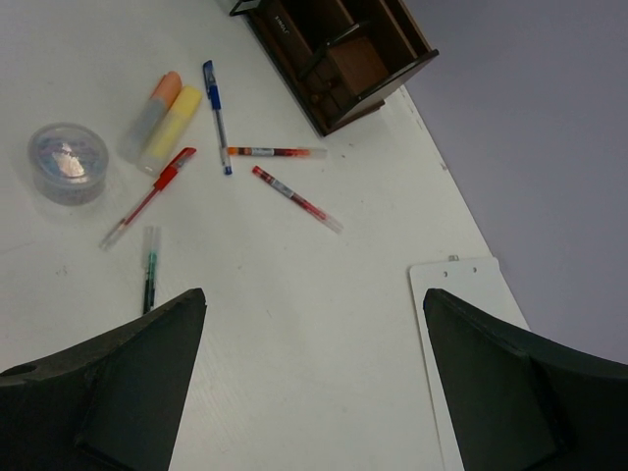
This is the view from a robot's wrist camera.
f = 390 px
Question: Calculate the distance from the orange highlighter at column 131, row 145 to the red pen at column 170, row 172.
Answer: approx. 1.8 inches

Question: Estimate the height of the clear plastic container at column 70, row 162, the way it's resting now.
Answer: approx. 1.9 inches

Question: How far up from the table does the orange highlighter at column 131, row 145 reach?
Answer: approx. 0.7 inches

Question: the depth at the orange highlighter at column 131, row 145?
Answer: approx. 15.9 inches

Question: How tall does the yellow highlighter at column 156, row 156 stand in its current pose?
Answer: approx. 0.7 inches

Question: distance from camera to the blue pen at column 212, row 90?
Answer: approx. 18.4 inches

